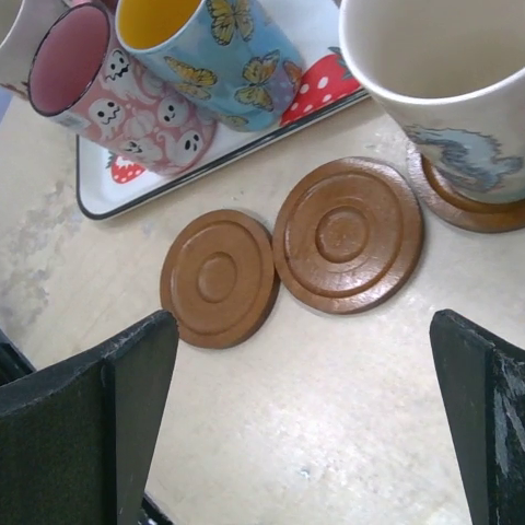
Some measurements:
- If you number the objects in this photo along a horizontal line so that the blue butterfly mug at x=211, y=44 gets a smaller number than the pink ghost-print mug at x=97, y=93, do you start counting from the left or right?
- right
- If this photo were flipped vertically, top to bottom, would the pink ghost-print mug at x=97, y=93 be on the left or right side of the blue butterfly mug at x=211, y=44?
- left
